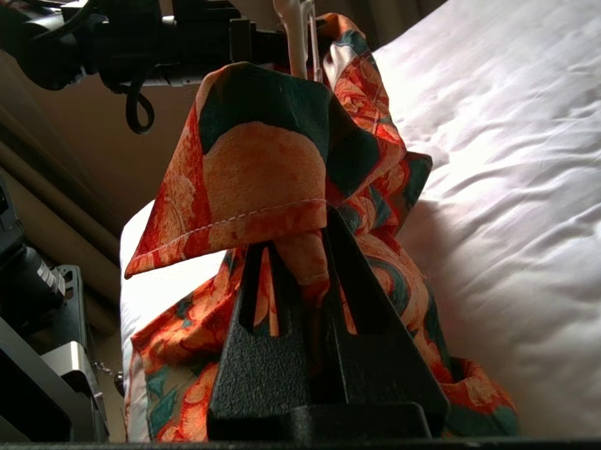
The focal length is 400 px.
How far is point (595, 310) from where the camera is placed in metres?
0.36

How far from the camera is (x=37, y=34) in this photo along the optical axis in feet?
1.17

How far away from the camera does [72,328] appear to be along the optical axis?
598mm

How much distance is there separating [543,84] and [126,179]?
1308 mm

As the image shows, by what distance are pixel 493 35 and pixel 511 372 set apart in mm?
579

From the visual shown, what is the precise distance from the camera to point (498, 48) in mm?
672

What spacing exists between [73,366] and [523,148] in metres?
0.64

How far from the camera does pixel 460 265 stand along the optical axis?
1.437 ft

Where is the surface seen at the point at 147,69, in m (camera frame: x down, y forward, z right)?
(-0.149, 0.377, -0.147)

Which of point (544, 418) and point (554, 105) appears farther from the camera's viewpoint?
point (554, 105)

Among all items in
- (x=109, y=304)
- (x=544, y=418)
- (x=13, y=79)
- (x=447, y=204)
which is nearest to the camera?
(x=544, y=418)

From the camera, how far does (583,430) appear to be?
0.31 m

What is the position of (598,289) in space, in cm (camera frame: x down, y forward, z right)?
(5.6, 37.0, 25.7)

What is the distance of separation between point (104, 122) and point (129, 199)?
296 millimetres

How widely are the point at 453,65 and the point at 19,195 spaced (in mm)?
1239

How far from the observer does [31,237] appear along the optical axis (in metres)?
1.23

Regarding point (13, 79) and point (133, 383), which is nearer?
point (133, 383)

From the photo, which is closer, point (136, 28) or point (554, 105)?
point (136, 28)

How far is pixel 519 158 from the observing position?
19.71 inches

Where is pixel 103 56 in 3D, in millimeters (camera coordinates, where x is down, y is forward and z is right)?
(-159, 366, -186)

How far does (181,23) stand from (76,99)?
110.0 cm

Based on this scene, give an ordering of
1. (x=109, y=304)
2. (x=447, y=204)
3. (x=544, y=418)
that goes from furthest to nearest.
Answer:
(x=109, y=304) > (x=447, y=204) > (x=544, y=418)

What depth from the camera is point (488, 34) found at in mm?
709
